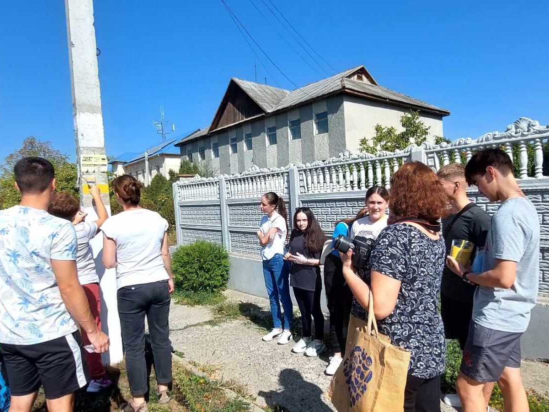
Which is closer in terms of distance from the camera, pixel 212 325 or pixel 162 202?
pixel 212 325

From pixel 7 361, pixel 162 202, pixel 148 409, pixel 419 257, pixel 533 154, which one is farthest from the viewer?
pixel 162 202

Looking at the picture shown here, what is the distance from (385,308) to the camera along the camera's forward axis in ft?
5.95

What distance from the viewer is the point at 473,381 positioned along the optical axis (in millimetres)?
2219

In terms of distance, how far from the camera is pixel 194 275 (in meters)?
7.23

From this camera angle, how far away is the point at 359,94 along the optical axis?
802 inches

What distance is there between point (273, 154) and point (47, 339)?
75.7 ft

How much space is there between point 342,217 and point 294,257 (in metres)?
1.64

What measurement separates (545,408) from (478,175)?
1.97 metres

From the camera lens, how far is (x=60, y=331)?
85.9 inches

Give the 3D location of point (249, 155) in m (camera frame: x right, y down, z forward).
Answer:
(-1.59, -3.23, 26.63)

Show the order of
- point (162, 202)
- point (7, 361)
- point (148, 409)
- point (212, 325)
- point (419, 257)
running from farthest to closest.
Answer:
point (162, 202) > point (212, 325) > point (148, 409) > point (7, 361) > point (419, 257)

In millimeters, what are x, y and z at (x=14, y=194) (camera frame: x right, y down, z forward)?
(-9747, -435, 15449)

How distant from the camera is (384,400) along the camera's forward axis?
1.76 meters

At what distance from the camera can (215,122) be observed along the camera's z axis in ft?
97.1

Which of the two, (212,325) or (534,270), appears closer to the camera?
(534,270)

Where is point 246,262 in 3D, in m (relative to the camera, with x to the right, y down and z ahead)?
(-0.49, 0.99, 7.27)

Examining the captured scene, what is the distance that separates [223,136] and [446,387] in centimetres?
2650

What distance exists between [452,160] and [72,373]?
395 cm

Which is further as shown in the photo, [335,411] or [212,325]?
[212,325]

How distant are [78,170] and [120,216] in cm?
131

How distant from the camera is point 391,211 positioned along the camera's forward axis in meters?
2.00

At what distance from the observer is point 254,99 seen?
2527cm
